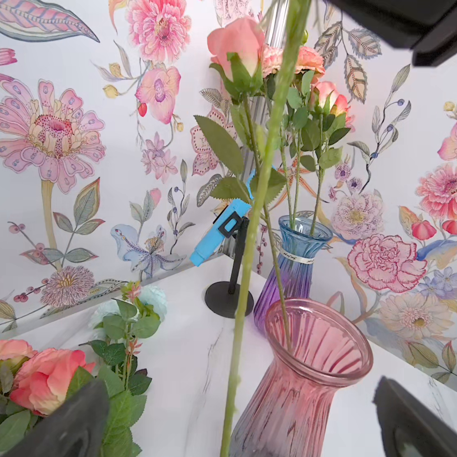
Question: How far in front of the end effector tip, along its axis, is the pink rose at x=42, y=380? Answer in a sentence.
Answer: To be level with the pink rose at x=42, y=380, the gripper must still advance 13.9 cm.

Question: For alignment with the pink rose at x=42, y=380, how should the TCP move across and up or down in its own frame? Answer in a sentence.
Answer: The sideways and vertical offset from the gripper's axis to the pink rose at x=42, y=380 is 21.5 cm to the left and 17.2 cm down.

